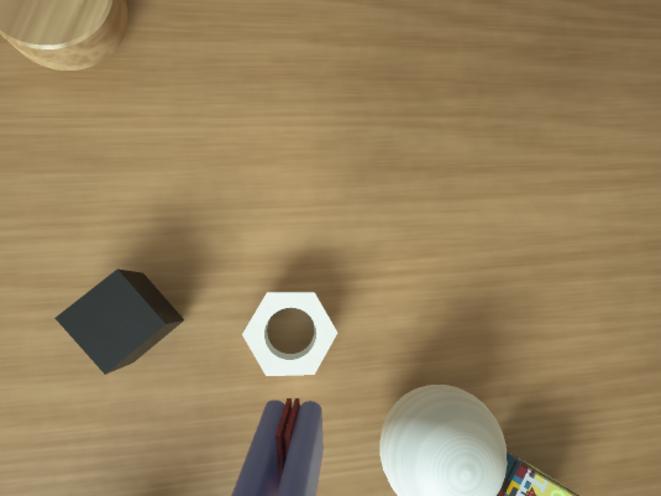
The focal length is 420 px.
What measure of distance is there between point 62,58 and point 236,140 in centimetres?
8.7

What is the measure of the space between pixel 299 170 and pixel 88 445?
6.68 inches

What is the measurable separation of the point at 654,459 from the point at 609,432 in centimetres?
3.1

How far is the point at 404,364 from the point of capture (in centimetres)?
21.9

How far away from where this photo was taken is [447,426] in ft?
0.55

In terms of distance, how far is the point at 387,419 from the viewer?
0.19 metres

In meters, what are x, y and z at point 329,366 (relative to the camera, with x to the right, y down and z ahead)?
(0.000, 0.062, 0.216)

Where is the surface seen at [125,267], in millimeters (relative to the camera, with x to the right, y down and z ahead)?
(-101, 10, 213)

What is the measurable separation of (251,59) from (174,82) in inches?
1.64

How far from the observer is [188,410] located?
0.681 ft

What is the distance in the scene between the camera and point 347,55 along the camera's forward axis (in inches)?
9.29

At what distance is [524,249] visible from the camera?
232mm

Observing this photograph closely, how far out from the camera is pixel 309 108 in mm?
231

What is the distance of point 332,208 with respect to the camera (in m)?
0.23
